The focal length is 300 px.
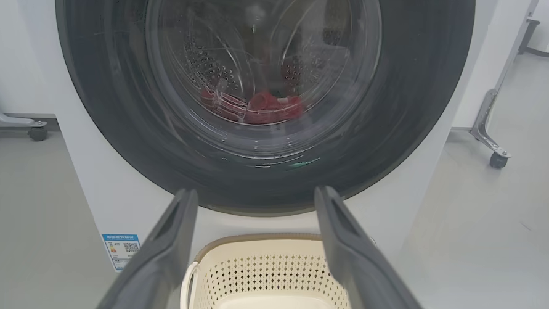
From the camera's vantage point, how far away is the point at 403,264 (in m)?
0.67

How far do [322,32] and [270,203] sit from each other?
247 mm

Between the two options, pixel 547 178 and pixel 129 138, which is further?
pixel 547 178

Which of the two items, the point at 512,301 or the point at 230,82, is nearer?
the point at 230,82

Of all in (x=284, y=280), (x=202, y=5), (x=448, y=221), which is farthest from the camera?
(x=448, y=221)

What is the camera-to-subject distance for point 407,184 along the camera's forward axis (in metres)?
0.50

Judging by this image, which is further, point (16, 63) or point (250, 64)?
point (16, 63)

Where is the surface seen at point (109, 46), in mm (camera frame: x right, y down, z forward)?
(-196, -129, 345)

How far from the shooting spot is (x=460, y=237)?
761 mm

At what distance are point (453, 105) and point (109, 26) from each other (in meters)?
0.46

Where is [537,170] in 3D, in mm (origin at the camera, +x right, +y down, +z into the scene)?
(905, 55, 1068)

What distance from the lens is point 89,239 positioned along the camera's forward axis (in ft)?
2.18

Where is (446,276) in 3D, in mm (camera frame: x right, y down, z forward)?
(368, 262, 656)

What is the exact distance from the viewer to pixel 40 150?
0.95 metres

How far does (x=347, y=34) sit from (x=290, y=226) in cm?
32.0

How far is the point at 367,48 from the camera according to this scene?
40.2 centimetres

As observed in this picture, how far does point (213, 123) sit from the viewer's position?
456mm

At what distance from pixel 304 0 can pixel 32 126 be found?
3.626ft

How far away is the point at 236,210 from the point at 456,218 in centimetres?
66.3

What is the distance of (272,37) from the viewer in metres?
0.42

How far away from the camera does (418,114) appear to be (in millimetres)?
393

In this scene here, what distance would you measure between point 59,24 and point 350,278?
38.3 cm

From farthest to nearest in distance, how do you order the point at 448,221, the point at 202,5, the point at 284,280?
the point at 448,221
the point at 284,280
the point at 202,5
